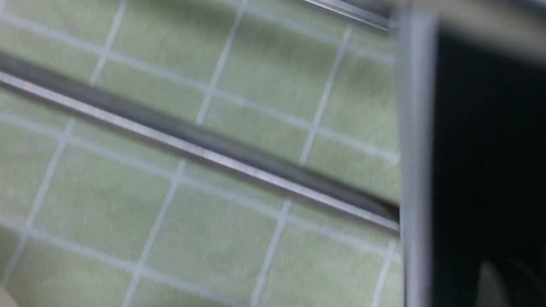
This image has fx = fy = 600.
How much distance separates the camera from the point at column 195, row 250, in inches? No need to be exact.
Roughly 10 inches.
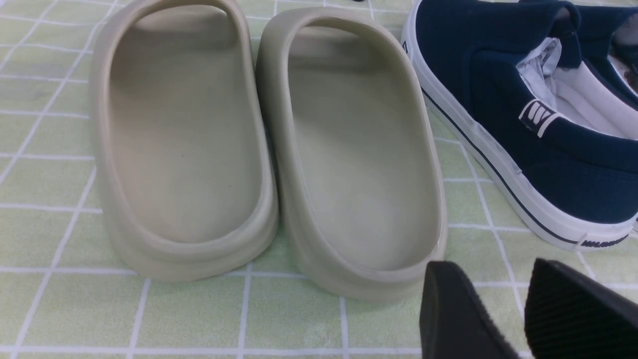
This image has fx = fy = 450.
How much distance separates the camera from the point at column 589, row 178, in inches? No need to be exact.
Roughly 11 inches.
